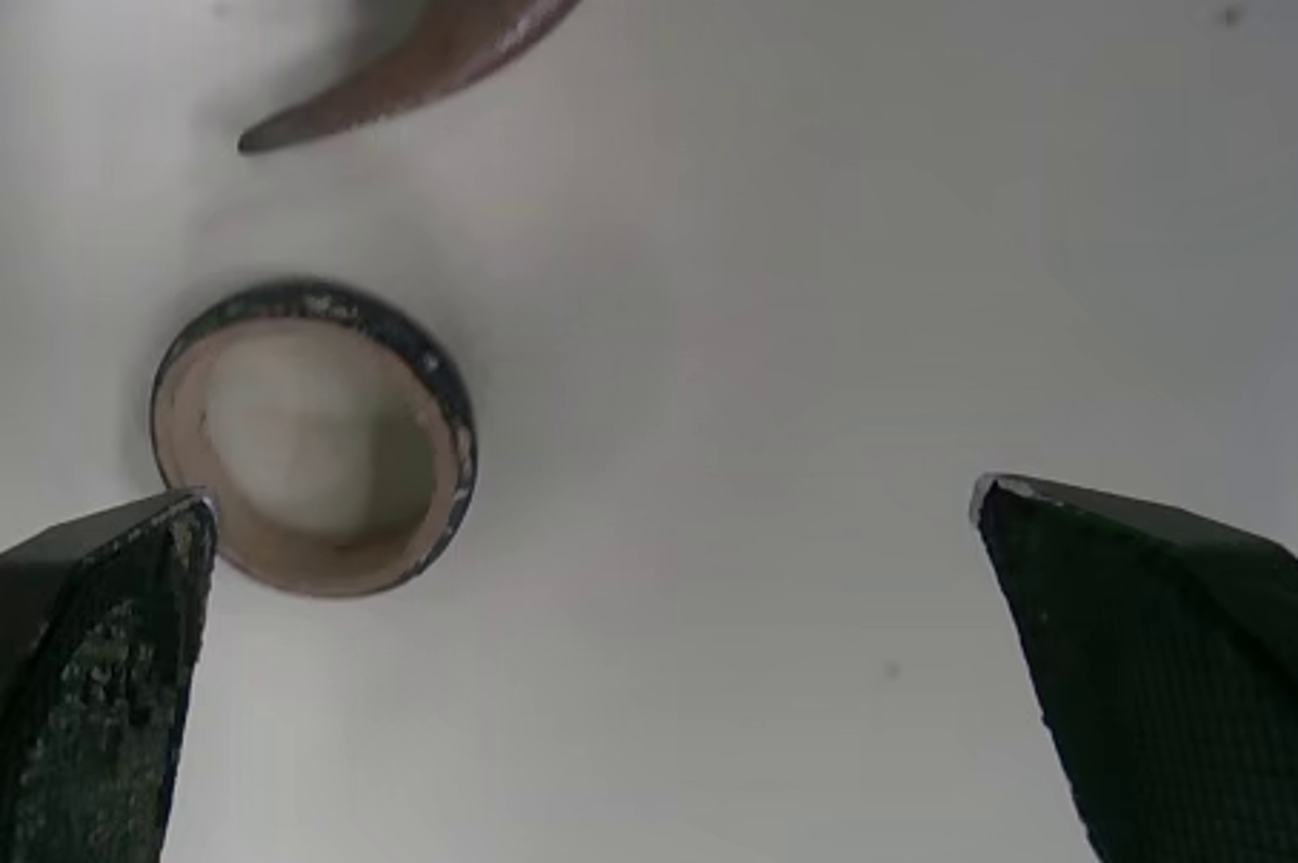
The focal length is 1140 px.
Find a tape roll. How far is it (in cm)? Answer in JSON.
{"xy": [313, 564], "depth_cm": 14.9}
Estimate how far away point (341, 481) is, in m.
0.150
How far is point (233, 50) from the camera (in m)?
0.134
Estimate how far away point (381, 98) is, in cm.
12.4
